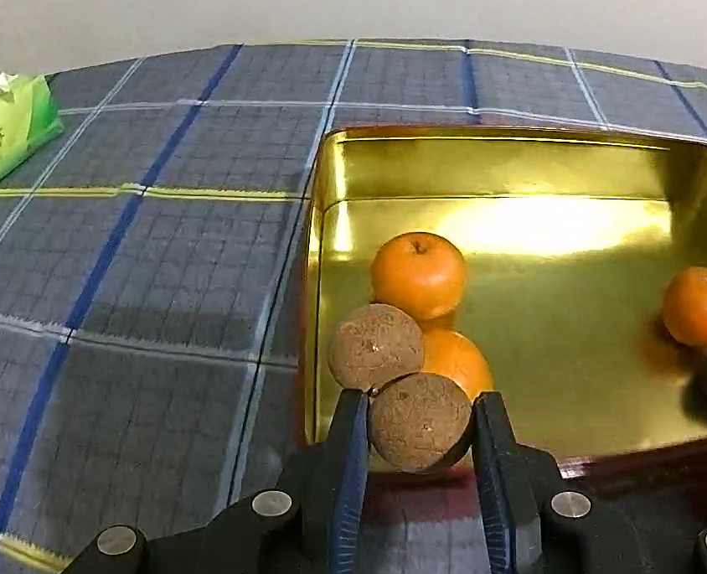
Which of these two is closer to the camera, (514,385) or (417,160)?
(514,385)

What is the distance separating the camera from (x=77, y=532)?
174mm

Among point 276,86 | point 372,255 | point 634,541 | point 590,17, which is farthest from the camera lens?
point 590,17

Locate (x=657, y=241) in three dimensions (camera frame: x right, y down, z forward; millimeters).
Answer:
(176, -26, 263)

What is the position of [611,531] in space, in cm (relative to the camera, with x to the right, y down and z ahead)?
(3.9, 3.9, 6.6)

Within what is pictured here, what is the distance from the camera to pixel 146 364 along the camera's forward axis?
8.91 inches

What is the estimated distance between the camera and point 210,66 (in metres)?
0.421

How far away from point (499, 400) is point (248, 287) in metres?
0.168

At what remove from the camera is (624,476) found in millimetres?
152

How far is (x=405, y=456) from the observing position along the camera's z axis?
109 millimetres

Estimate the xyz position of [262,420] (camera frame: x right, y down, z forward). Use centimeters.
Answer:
(-3.8, 5.5, 20.7)

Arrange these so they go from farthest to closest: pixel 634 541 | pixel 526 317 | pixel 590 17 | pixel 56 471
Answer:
pixel 590 17 > pixel 526 317 > pixel 56 471 > pixel 634 541

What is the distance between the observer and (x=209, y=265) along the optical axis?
26.5 centimetres

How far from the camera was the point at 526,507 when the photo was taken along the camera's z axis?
7.6 cm

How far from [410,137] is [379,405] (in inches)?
6.96

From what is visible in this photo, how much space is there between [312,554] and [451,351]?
0.123 m

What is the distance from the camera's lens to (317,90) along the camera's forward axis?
1.252ft

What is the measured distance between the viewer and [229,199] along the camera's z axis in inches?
11.76

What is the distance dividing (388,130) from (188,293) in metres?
0.131

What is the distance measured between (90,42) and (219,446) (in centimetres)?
60.9

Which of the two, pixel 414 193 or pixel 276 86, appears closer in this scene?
pixel 414 193

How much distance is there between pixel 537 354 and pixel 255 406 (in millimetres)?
126

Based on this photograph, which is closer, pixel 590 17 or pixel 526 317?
pixel 526 317
